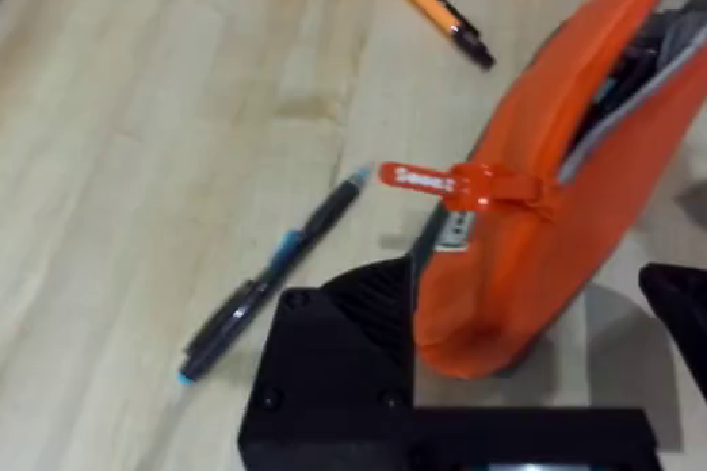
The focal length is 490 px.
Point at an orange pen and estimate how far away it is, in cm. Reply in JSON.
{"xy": [455, 26], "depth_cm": 30.9}
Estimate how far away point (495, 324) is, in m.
0.18
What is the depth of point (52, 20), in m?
0.32
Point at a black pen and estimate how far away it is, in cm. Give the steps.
Position in the image: (229, 320)
Edges: (178, 379), (363, 168)
Size in pixels = √((363 - 178)² + (379 - 168)²) = 281 px
Actual size ≈ 14.3 cm
Depth = focal length × actual size / size in pixels = 490 × 14.3 / 281 = 24.9 cm
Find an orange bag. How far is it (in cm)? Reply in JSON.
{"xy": [546, 195], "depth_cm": 17.5}
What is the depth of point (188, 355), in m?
0.24
